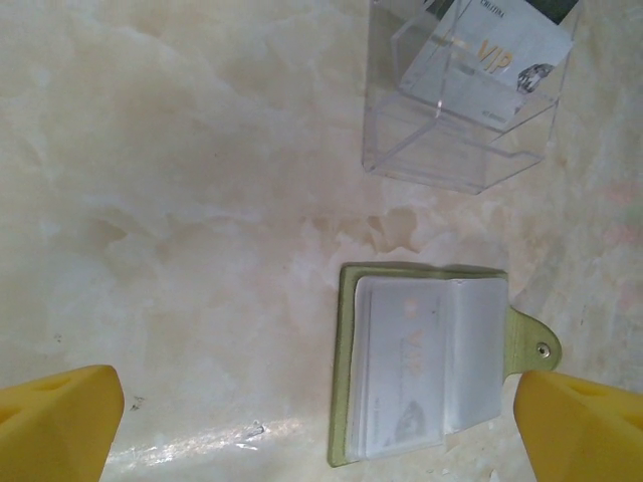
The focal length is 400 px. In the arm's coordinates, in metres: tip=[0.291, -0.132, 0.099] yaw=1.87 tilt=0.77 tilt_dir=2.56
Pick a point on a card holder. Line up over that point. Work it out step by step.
Card holder: pixel (422, 377)
Spot straight below the gripper: (193, 327)
Error right in the picture ≈ 0.128 m
Error up in the picture ≈ -0.042 m
Picture right, in the arm's axes = (cos(yaw), sin(yaw)) = (cos(1.87), sin(1.87)) = (-0.295, 0.956)
Picture up, in the arm's axes = (-sin(yaw), cos(yaw)) = (-0.956, -0.295)
Move = error right × picture right + error up × picture up = 0.128 × (-0.295, 0.956) + (-0.042) × (-0.956, -0.295) = (0.002, 0.135) m
Target = tip + move = (0.291, -0.132) + (0.002, 0.135) = (0.293, 0.003) m
Distance to move = √(0.002² + 0.135²) = 0.135 m
Already lined up (within 0.02 m)? 0.135 ≥ 0.02, so no
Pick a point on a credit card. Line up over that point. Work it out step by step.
Credit card: pixel (399, 373)
Spot straight below the gripper: (193, 327)
Error right in the picture ≈ 0.111 m
Error up in the picture ≈ -0.036 m
Picture right, in the arm's axes = (cos(yaw), sin(yaw)) = (cos(1.87), sin(1.87)) = (-0.295, 0.956)
Picture up, in the arm's axes = (-sin(yaw), cos(yaw)) = (-0.956, -0.295)
Move = error right × picture right + error up × picture up = 0.111 × (-0.295, 0.956) + (-0.036) × (-0.956, -0.295) = (0.002, 0.117) m
Target = tip + move = (0.291, -0.132) + (0.002, 0.117) = (0.293, -0.015) m
Distance to move = √(0.002² + 0.117²) = 0.117 m
Already lined up (within 0.02 m)? 0.117 ≥ 0.02, so no
